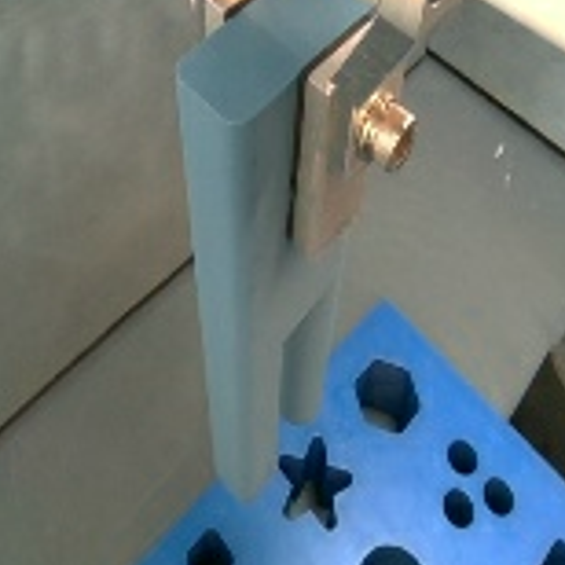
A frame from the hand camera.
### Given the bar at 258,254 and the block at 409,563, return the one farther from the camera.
the block

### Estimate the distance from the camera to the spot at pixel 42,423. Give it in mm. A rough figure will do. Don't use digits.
four hundred ten millimetres

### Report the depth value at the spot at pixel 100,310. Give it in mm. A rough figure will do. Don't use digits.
four hundred forty-one millimetres

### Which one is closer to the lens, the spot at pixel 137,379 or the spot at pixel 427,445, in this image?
the spot at pixel 427,445

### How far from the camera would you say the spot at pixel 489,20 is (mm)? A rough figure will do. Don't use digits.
six hundred seven millimetres

